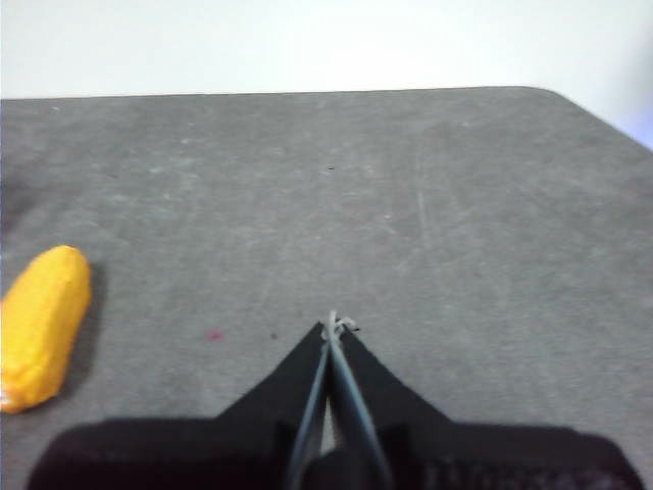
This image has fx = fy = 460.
Pixel <104, 253> sits 365 mm from the camera.
Pixel <233, 385> sits 260 mm from the camera.
Pixel <215, 439> sits 55 mm from the camera.
Pixel <219, 107> sits 656 mm from the camera.
